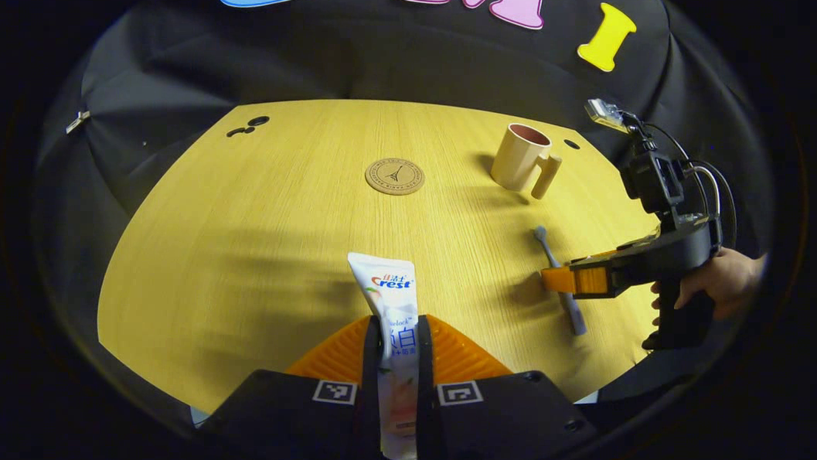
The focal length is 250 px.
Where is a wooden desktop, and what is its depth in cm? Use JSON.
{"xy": [255, 236], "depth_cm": 26.6}
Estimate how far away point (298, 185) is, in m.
0.342
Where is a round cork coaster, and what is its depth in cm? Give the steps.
Pixel: (394, 176)
Edges: (365, 176), (424, 176)
Apparent span = 424 - 365 = 59 px
Actual span ~ 9.4 cm
Depth = focal length * actual span / apparent span = 250 * 9.4 / 59 = 39.8 cm
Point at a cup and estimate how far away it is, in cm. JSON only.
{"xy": [522, 158], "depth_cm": 34.5}
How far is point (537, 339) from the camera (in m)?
0.208
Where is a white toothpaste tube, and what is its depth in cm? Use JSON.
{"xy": [394, 298], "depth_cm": 13.4}
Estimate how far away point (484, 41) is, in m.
0.434
